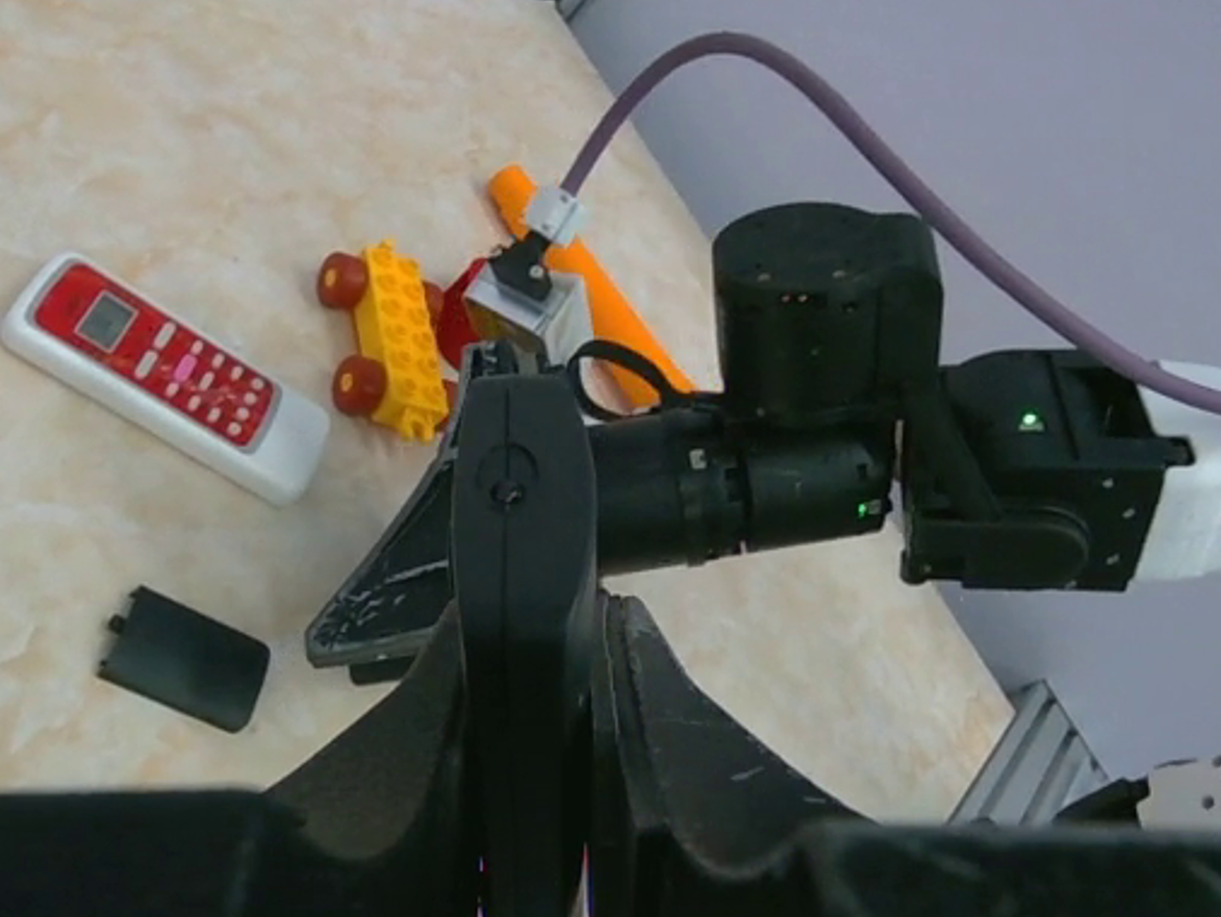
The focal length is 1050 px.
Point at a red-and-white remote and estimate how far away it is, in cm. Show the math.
Position in the image: (126, 353)
Endpoints: (26, 290), (315, 464)
Span in pixels = √((315 - 26)² + (464 - 290)²) = 337 px
Physical span ≈ 13.1 cm
Depth = focal length × physical span / span in pixels = 1050 × 13.1 / 337 = 40.8 cm
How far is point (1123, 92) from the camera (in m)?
0.715
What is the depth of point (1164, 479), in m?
0.319
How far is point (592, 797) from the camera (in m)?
0.111
